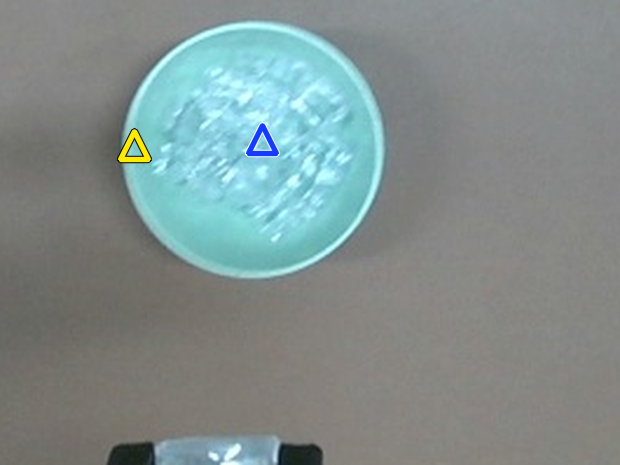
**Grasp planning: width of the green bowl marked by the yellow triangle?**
5.4 in

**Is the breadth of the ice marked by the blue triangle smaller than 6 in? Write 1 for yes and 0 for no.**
1

